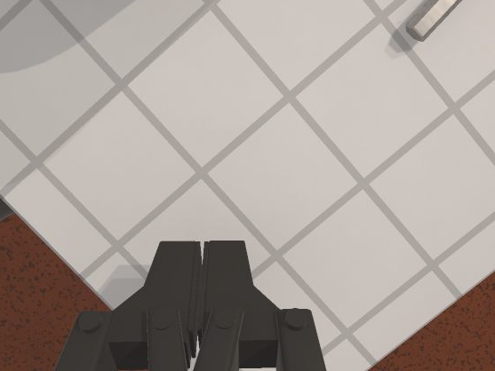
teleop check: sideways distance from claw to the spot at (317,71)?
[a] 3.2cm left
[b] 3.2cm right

[b]

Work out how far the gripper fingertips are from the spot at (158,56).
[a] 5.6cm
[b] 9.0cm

[a]

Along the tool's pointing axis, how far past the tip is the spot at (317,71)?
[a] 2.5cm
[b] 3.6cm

[b]

